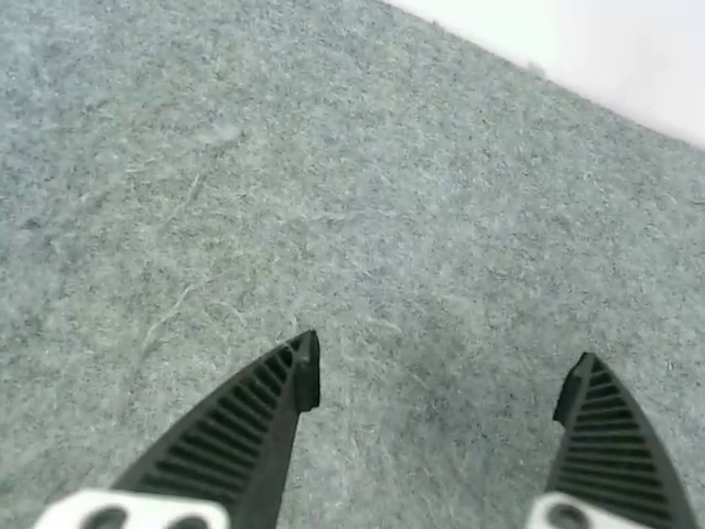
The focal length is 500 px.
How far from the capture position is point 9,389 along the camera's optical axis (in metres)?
0.201

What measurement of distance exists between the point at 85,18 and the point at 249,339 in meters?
0.221

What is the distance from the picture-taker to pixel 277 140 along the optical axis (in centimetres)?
27.9

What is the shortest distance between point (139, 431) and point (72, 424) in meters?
0.026

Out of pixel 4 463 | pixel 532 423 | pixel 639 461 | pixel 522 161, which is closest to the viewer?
pixel 639 461

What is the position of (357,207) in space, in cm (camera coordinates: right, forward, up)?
(-0.3, 27.0, 3.1)

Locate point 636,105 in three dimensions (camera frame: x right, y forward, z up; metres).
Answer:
(0.174, 0.319, 0.102)

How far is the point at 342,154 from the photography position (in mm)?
283

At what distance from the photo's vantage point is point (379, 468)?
217 mm

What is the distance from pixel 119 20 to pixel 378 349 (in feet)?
0.811

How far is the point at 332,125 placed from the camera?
0.291 metres

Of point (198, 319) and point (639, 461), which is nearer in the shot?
point (639, 461)

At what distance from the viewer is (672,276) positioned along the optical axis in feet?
0.956

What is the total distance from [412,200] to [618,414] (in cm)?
19.4

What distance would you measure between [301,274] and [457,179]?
4.40 inches

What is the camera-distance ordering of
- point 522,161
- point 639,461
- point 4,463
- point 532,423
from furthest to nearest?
point 522,161
point 532,423
point 4,463
point 639,461

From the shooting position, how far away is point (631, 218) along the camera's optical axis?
0.304m

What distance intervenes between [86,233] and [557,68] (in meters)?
0.291

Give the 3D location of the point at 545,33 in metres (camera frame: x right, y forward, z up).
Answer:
(0.112, 0.307, 0.143)

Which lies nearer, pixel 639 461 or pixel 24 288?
pixel 639 461

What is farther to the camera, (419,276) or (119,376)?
(419,276)

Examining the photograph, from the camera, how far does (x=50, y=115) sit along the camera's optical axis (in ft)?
0.851

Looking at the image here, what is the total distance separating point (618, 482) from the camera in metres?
0.082
